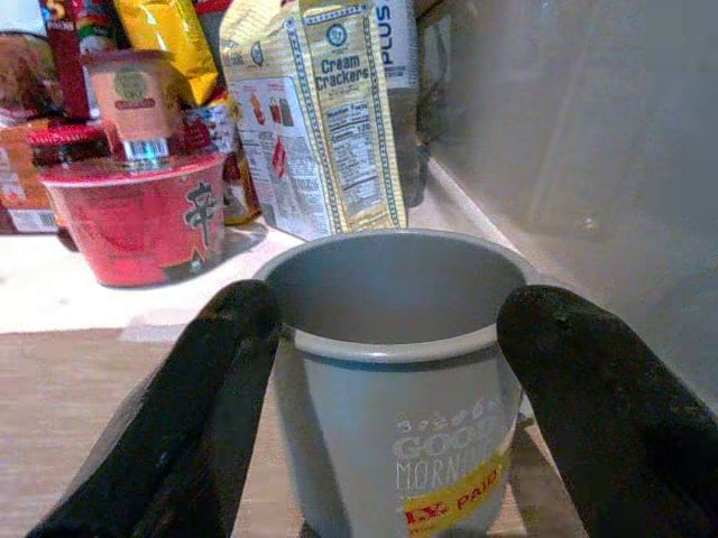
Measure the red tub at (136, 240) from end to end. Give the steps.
Real size ≈ 8.2 cm
Edge pixels: (133, 171), (139, 284)
Size in pixels = √((139 − 133)² + (284 − 171)²) = 113 px
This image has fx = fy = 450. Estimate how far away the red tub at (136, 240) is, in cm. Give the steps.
Depth = focal length × real size / size in pixels = 450 × 8.2 / 113 = 32.7 cm
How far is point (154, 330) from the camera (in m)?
0.273
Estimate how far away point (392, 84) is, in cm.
40.3
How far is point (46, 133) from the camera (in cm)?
39.2
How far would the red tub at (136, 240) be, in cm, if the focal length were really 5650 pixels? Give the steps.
Depth = focal length × real size / size in pixels = 5650 × 8.2 / 113 = 410.0 cm
